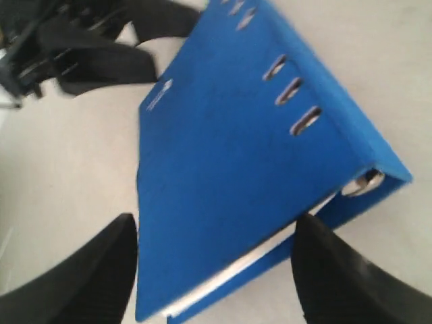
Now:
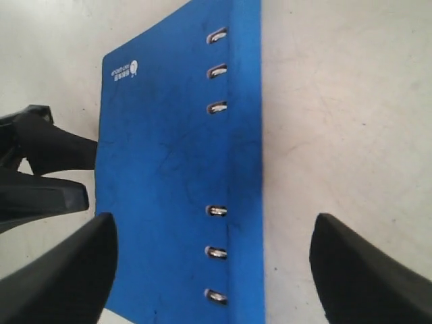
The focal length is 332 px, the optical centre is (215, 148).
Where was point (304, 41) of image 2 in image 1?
[373, 76]
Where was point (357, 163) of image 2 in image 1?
out of view
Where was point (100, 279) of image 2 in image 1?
on the gripper
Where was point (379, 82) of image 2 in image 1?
out of view
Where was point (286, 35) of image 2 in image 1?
[354, 69]
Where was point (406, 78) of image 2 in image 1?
out of view
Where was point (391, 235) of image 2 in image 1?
out of view
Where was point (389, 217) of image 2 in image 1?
out of view
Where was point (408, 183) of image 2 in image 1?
out of view
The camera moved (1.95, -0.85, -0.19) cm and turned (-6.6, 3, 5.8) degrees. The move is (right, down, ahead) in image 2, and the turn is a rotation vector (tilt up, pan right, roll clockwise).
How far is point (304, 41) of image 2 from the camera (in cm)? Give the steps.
Match in image 1: (373, 76)
Lens distortion: small
Without the rotation = (373, 76) rotated by (6.6, -3, -5.8) degrees = (347, 22)
Parallax in x = 347 - 304 = 43 px
Pixels from centre = 347 - 215 = 132 px
Depth = (focal length * move right - pixels from centre * move ahead) / parallax = (332 * 1.95 - 132 * (-0.19)) / 43 = (647.4 - (-25.08)) / 43 = 672.48 / 43 = 15.6 cm
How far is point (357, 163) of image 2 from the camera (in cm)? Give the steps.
Match in image 1: out of view, so can't triangulate
Estimated depth ≈ 13.4 cm
